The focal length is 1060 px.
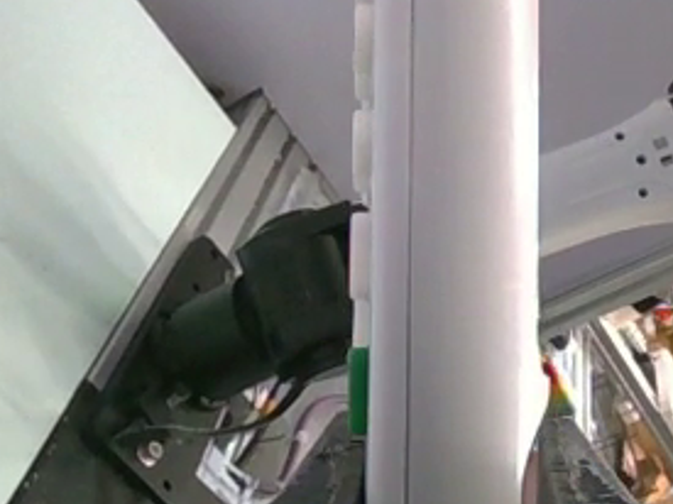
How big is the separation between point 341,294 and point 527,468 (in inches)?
18.00

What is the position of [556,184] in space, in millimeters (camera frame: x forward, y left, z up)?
(567, -121, 36)

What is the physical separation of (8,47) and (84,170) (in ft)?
0.269

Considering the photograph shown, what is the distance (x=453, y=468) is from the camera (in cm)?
10.4

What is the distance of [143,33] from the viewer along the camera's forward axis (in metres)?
0.787

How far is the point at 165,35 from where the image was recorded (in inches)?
31.91

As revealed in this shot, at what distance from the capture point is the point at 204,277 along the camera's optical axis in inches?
27.61

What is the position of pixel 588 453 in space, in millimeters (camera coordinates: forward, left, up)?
(118, -29, -23)

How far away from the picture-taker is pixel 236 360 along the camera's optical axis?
1.994 feet

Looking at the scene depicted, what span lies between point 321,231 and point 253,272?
1.74 inches

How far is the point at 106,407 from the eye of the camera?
22.68 inches

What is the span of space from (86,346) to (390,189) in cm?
51.1

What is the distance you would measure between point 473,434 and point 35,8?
646mm

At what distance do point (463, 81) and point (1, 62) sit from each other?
58.0 centimetres

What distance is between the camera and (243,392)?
0.627m

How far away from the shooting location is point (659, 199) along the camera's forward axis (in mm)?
552

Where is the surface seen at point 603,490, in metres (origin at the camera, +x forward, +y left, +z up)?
(0.105, -0.028, -0.025)

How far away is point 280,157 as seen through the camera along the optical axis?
2.866ft
